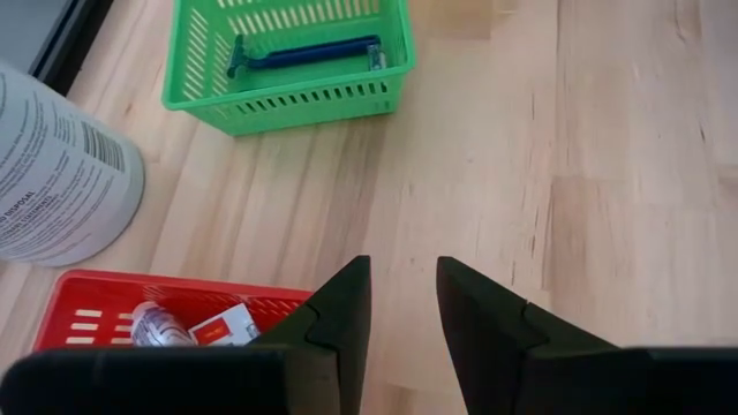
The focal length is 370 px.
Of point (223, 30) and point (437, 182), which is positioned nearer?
point (437, 182)

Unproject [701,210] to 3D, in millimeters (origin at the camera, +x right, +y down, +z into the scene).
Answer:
(191, 0, 214)

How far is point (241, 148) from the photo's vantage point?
0.878 feet

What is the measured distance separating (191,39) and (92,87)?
12.6 cm

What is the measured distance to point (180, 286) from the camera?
0.178 meters

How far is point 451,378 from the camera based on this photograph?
7.90 inches

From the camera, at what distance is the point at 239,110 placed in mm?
233

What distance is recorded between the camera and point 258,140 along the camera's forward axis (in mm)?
268

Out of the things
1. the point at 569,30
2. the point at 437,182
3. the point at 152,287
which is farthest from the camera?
the point at 569,30

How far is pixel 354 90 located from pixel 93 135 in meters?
0.165

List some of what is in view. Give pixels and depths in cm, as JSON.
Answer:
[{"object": "red basket", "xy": [80, 311], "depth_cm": 19.5}, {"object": "dark blue razor", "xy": [311, 52], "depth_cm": 27.5}, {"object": "green basket", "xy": [287, 98], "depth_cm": 22.3}]

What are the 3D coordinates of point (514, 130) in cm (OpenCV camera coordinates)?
(9.4, -5.3, 24.5)

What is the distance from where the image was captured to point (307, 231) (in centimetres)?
24.0

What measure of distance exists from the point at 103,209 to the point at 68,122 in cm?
5.5

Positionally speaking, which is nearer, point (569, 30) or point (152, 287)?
point (152, 287)

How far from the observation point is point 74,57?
0.313 metres

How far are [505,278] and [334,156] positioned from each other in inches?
5.27

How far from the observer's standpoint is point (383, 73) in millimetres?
209
